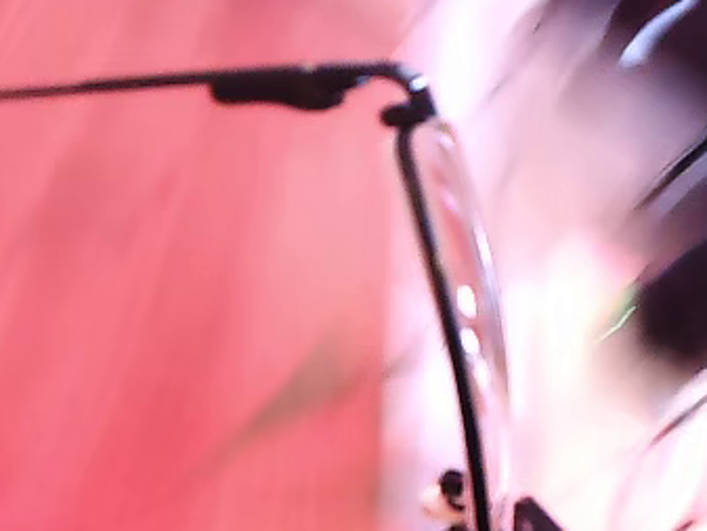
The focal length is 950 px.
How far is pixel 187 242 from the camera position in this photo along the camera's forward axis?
0.410m

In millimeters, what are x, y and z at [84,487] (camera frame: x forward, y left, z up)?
(329, 89, -75)

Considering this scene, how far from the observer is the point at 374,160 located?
19.86 inches

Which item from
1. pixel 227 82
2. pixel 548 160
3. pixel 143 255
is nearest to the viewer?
pixel 143 255

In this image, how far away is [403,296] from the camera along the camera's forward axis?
1.508 feet

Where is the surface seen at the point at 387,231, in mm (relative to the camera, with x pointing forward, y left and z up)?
(480, -17, 17)

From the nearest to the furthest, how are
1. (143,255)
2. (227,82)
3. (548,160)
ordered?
(143,255)
(227,82)
(548,160)

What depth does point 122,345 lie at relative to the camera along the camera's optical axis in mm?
367

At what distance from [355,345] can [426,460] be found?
61 mm

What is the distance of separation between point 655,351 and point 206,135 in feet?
0.908

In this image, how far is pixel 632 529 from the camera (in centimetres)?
44.3

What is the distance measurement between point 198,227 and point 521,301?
18.0cm

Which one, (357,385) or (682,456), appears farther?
(682,456)

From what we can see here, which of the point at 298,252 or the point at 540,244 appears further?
the point at 540,244

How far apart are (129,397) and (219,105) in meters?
0.166

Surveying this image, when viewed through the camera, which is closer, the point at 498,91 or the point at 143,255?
the point at 143,255

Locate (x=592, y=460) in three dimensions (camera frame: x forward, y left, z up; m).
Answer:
(0.459, -0.119, -0.097)

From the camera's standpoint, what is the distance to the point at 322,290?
43.4 cm

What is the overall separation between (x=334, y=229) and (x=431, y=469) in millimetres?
125

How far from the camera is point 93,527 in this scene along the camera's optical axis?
32.3 centimetres

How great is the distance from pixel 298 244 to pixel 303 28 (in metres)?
0.150

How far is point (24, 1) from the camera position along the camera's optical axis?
436 millimetres

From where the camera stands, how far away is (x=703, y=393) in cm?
53.5
